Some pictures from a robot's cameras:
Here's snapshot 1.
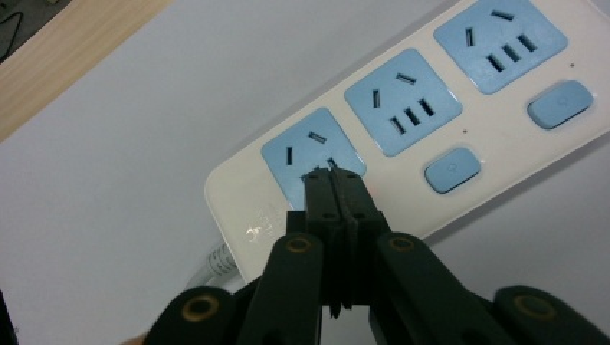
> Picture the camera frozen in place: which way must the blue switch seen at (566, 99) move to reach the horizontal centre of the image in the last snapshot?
left
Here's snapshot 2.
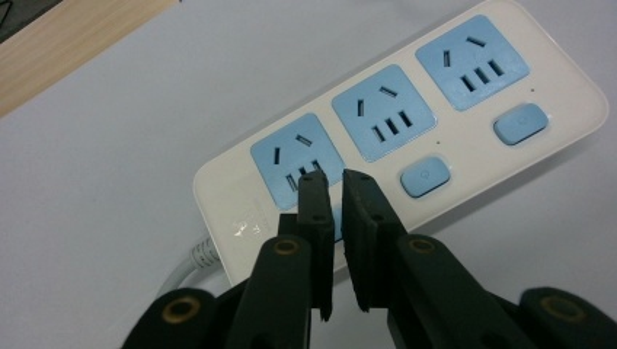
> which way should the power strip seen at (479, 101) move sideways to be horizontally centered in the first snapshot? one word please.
left
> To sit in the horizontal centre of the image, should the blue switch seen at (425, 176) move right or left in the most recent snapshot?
left
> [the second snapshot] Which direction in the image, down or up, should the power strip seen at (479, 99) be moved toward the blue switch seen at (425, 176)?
down
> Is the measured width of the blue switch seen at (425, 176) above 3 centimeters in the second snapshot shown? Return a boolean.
False
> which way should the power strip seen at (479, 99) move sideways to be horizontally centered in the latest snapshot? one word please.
left
